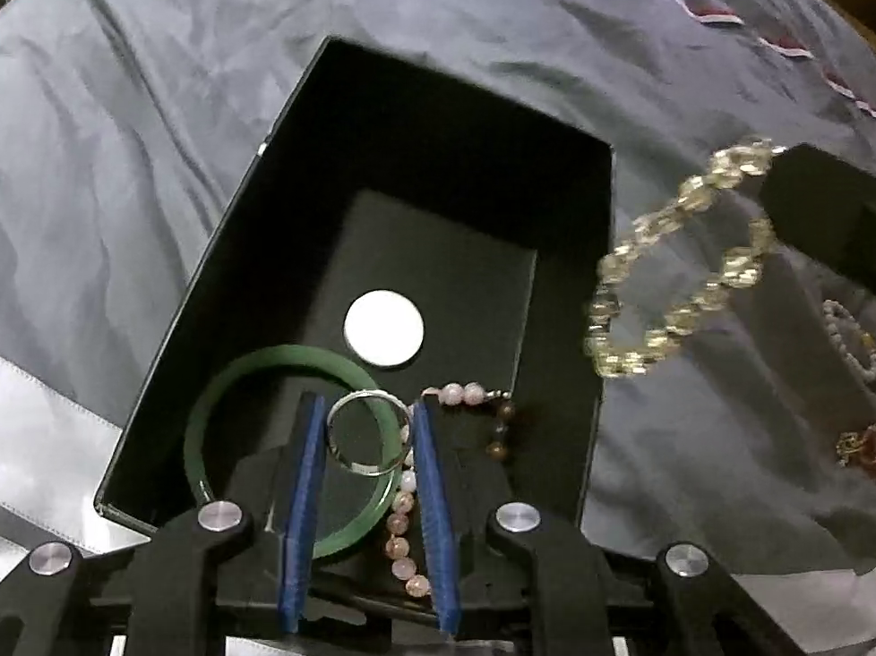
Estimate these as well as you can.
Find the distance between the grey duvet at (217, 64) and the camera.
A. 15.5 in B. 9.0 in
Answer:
B. 9.0 in
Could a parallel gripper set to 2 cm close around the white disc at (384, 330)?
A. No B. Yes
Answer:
A. No
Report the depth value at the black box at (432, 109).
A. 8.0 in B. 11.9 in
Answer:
A. 8.0 in
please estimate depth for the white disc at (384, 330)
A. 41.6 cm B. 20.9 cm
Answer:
B. 20.9 cm
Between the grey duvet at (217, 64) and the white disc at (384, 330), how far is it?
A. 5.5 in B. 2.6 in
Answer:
A. 5.5 in
